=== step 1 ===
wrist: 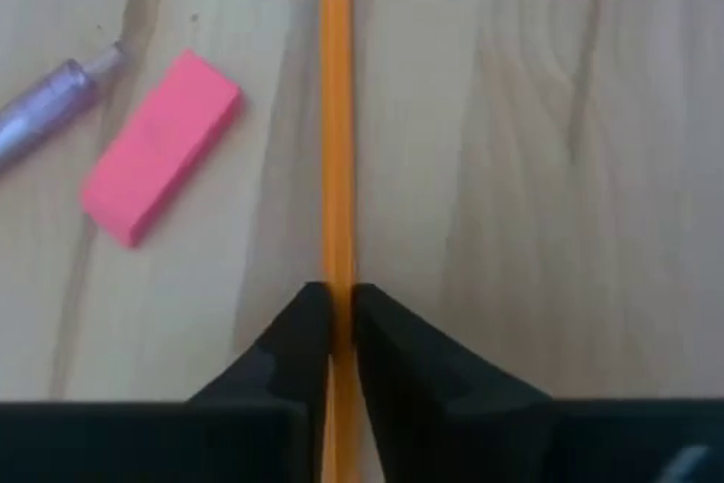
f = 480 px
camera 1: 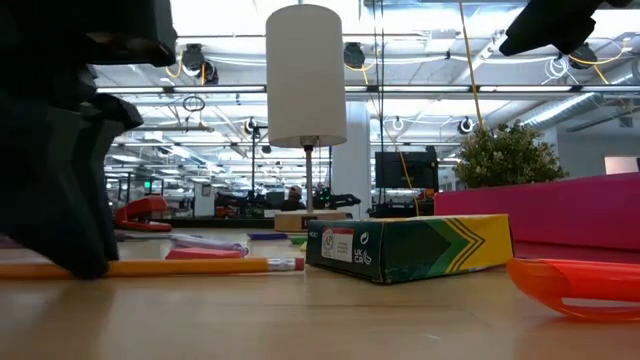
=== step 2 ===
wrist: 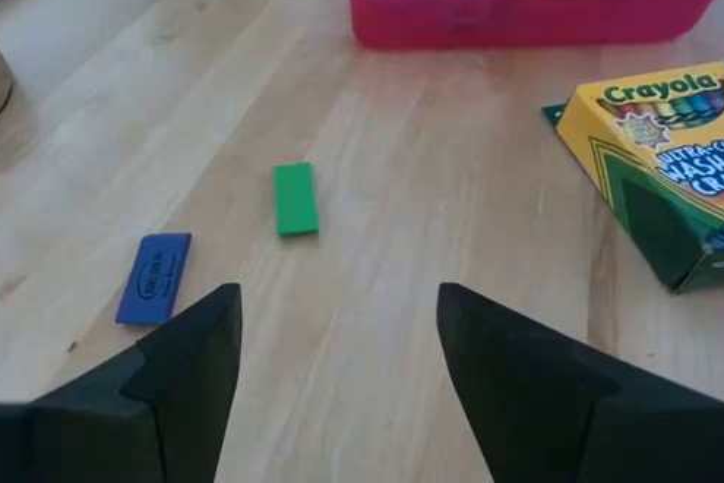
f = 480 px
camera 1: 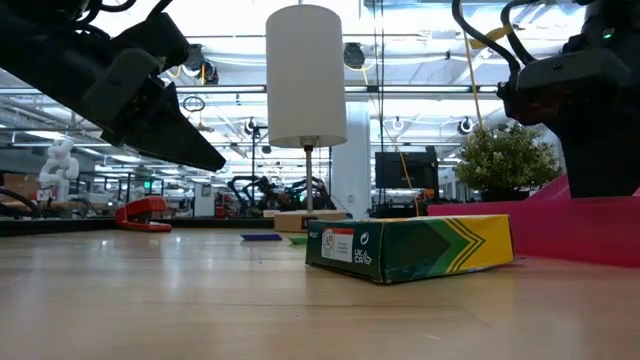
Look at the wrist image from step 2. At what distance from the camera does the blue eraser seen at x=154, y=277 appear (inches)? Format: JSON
{"answer_in": 8.0}
